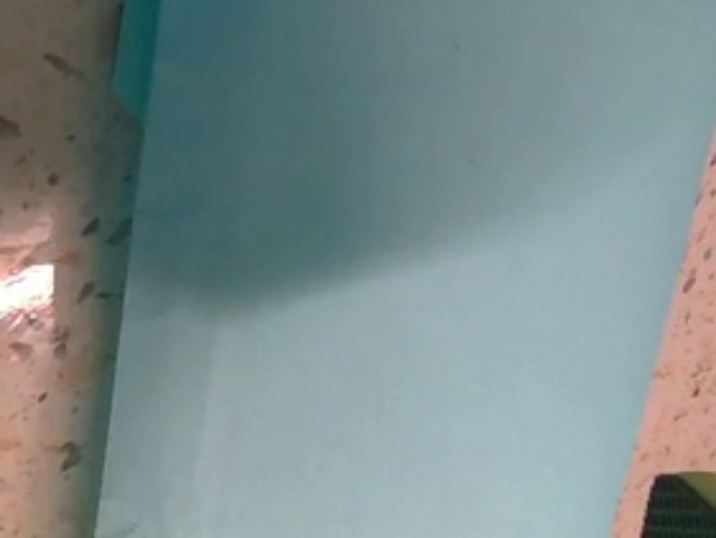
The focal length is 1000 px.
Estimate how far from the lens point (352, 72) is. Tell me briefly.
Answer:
Seen from the camera, point (352, 72) lies at a depth of 4.3in.
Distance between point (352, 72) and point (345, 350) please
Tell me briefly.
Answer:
The real-world distance between point (352, 72) and point (345, 350) is approximately 1.5in.
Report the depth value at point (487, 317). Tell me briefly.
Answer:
Along the camera's viewing axis, point (487, 317) is 5.6in out.
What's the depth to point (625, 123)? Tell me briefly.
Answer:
Point (625, 123) appears at a camera distance of 5.6in.
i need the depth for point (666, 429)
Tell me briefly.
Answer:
From the lens, point (666, 429) is about 7.5in away.
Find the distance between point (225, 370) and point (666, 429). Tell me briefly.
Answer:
The actual distance between point (225, 370) and point (666, 429) is close to 4.0in.
